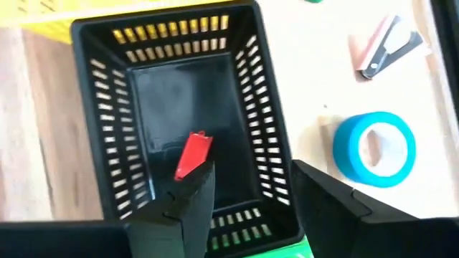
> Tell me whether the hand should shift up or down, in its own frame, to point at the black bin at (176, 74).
up
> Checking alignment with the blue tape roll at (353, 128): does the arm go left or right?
right
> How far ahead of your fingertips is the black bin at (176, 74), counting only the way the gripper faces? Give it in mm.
96 mm
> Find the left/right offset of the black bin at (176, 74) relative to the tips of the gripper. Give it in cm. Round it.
left by 6 cm
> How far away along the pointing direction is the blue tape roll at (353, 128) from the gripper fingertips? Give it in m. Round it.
0.08 m
